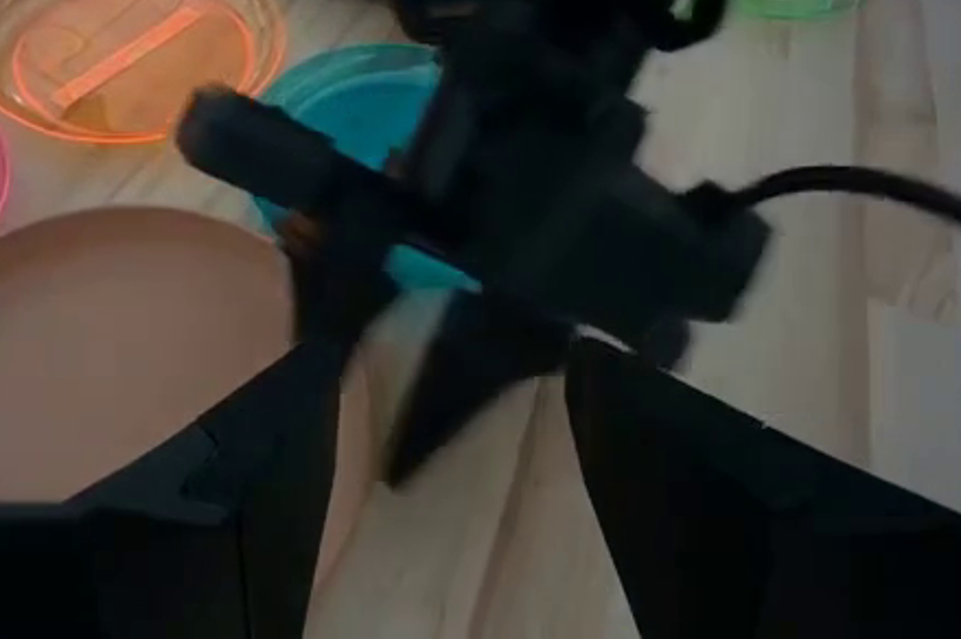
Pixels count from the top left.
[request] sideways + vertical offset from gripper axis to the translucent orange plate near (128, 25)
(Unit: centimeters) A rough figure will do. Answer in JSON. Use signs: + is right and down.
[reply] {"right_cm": -16, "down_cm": -4}
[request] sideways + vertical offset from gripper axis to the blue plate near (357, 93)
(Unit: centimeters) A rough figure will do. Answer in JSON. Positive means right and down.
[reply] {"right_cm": -3, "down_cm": -1}
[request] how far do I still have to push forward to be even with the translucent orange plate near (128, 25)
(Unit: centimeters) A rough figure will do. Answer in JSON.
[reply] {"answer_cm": 31}
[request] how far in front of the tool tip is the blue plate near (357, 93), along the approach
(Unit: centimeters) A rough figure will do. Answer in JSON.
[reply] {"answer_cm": 29}
